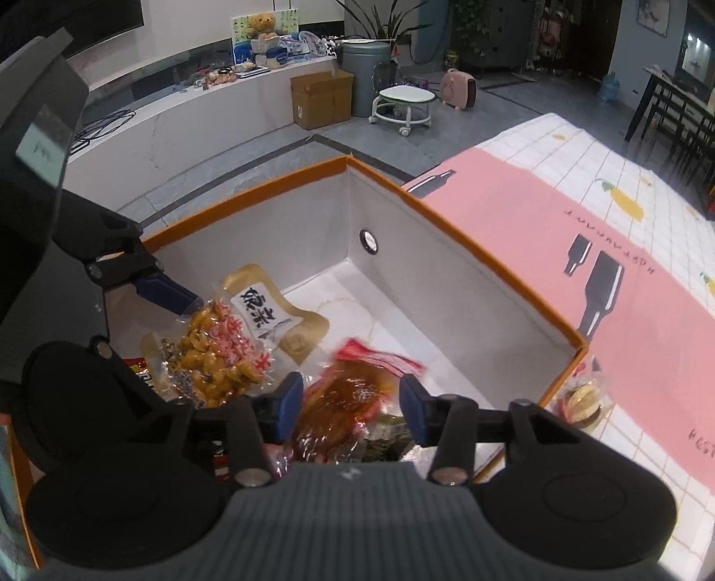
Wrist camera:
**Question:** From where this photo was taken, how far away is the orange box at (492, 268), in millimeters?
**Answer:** About 174 millimeters.

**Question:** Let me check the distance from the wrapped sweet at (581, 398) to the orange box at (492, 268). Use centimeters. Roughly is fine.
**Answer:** About 14 centimeters.

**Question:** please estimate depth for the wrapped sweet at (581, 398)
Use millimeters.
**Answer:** About 203 millimeters.

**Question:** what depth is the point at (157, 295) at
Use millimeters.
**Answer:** About 165 millimeters.

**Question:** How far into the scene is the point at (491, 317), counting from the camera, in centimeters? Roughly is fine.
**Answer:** About 19 centimeters.

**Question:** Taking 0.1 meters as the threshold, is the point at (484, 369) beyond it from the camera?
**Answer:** Yep.

